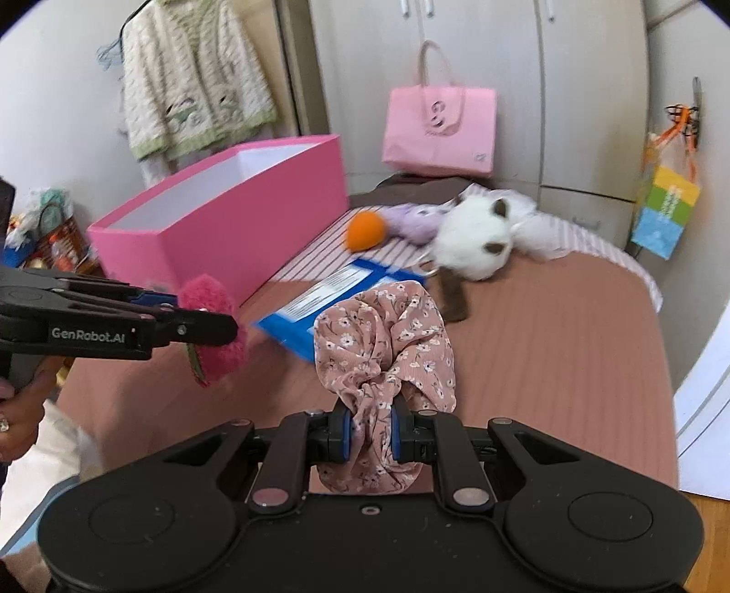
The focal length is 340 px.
With the floral scrunchie near (388, 338) set to zero depth, point (657, 298) sits at 6.6 inches.
The range from the camera to point (484, 172) is 31.6 inches.
For point (516, 125) versus point (92, 201), the deeper object is point (92, 201).
